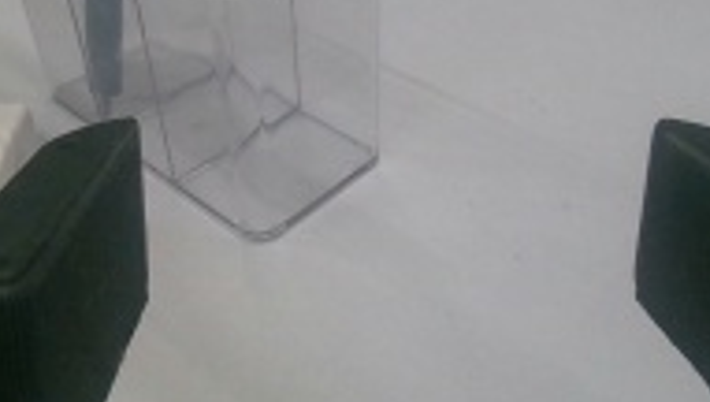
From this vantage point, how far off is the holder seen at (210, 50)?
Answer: 207mm
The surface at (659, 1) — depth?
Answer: 362mm
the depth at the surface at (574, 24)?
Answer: 350mm
